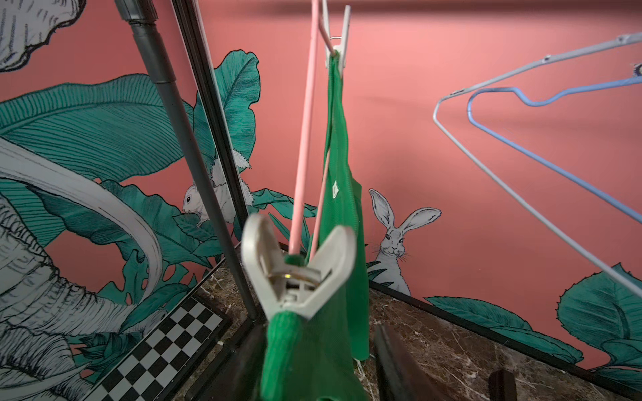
From the camera, how far is the spot at pixel 417,135? Roughly is fine. -> 45 cm.
What's the spatial distance between the spot at pixel 185,101 and the spot at pixel 214,309? Roughly is fine. -> 51 cm.
What is the depth value of the spot at pixel 125,53? Roughly is fine. -> 44 cm.
The spot at pixel 417,135 from the spot at pixel 216,51, distance? Roughly is fine. -> 51 cm.
how far away is the spot at pixel 125,53 from the spot at pixel 162,358
Roughly is fine. -> 61 cm.
What's the camera's distance to the spot at pixel 214,309? Roughly is fine. -> 60 cm.
How far away does the spot at pixel 162,358 sit from the point where this was shot? Roughly is fine. -> 52 cm.
